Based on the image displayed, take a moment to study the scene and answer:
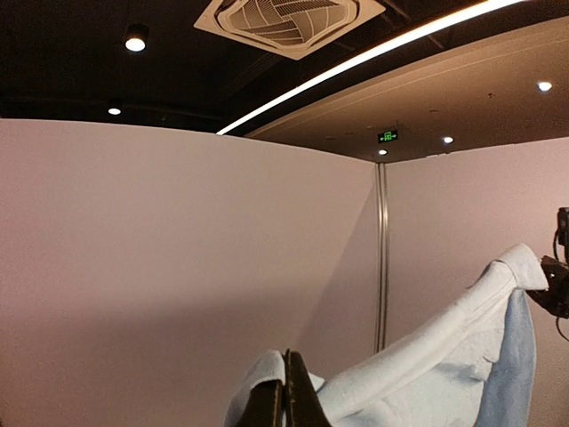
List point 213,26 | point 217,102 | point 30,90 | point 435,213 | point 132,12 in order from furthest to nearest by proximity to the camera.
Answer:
point 217,102
point 30,90
point 132,12
point 213,26
point 435,213

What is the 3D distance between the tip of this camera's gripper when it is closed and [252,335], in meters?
0.694

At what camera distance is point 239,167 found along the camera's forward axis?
73.0 centimetres

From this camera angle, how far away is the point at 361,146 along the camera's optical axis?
3798 mm

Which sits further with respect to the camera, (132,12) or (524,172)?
(132,12)

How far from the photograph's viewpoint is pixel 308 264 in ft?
2.779

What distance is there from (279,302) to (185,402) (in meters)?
0.362

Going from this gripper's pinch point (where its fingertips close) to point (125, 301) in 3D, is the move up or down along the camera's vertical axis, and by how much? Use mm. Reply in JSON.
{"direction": "down", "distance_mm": 139}

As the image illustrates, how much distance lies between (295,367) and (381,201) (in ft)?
3.388

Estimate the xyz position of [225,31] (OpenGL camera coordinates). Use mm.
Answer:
(-285, 895, -1329)

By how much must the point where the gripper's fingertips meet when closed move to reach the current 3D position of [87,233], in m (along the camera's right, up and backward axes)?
(-0.388, 0.004, -0.425)

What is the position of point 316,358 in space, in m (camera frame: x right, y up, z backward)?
(0.107, -0.458, -0.851)

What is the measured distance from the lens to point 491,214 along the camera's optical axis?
73.3 centimetres

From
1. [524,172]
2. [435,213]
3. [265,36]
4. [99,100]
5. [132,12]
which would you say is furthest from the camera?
[99,100]

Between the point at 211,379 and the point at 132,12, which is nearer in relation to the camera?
the point at 211,379

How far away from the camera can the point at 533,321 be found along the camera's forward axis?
595mm

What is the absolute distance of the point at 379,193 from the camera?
3.443 feet

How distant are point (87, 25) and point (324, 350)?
2.741 metres

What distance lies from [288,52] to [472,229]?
1344mm

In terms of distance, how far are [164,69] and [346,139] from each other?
2.307 meters

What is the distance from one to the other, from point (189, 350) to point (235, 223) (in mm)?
321

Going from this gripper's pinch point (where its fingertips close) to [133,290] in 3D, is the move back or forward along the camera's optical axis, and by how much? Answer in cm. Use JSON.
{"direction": "forward", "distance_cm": 47.5}

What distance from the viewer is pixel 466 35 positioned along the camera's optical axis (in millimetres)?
1803

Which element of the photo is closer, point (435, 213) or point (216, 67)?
point (435, 213)

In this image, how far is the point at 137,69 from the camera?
2.617 metres

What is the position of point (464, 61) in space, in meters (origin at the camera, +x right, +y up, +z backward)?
(1.431, 1.158, -1.887)

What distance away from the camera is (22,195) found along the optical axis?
43.9 centimetres
